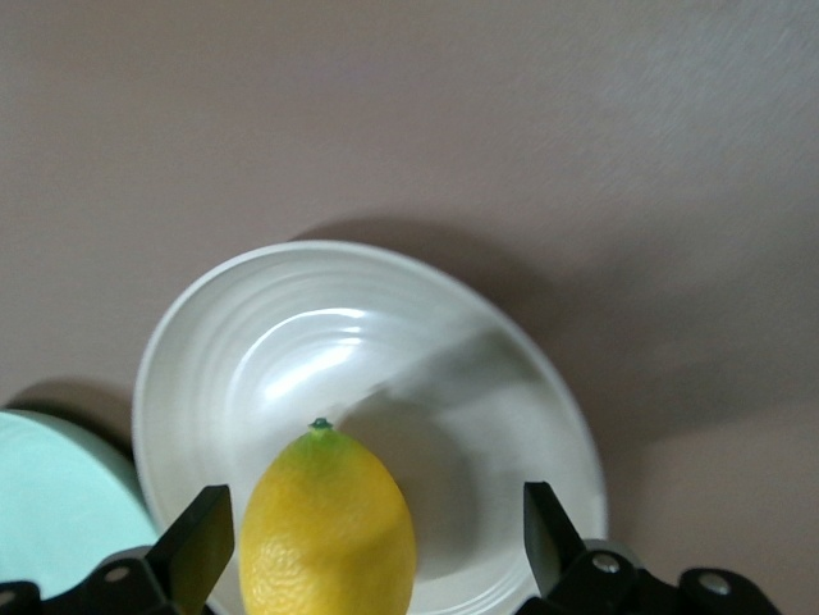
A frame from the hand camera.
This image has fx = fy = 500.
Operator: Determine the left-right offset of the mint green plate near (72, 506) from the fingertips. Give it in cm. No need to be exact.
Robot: 18 cm to the left
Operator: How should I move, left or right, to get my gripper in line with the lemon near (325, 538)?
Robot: left
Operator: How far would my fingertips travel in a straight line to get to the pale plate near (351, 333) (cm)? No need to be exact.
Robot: 6 cm
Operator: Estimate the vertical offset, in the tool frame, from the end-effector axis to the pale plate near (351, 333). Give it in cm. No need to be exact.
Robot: 5 cm up
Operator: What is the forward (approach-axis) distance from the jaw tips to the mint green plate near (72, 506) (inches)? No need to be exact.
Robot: 4 in
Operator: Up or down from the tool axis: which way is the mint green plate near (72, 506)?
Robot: down
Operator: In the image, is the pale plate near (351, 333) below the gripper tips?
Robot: no
